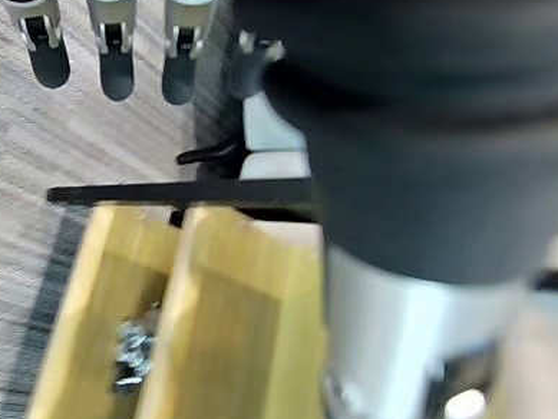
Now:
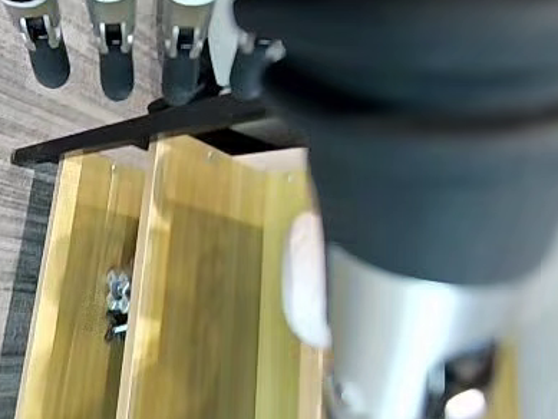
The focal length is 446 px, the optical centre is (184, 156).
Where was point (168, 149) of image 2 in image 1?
[205, 216]
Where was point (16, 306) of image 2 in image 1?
[28, 343]
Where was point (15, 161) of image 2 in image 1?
[49, 199]
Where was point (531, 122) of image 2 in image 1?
on the gripper
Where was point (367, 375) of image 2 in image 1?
on the gripper
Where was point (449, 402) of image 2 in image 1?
on the gripper
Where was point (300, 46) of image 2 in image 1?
on the gripper
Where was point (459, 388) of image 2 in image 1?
on the gripper
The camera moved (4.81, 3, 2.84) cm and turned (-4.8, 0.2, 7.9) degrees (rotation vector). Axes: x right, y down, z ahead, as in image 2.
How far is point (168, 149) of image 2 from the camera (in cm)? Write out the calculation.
Match in image 1: (205, 216)
Lens distortion: small
With the camera's turn undone = (205, 216) rotated by (4.8, -0.2, -7.9) degrees = (209, 175)
Disparity in x = 209 - 168 = 41 px
Pixels from centre = 209 - 184 = 25 px
Depth = (focal length * move right - pixels from centre * move ahead) / disparity = (446 * 4.81 - 25 * 2.84) / 41 = (2145.26 - 71) / 41 = 2074.26 / 41 = 50.6 cm
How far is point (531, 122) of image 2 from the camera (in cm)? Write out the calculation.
Match in image 1: it moves with the camera, so can't triangulate
Depth ~ 5.1 cm
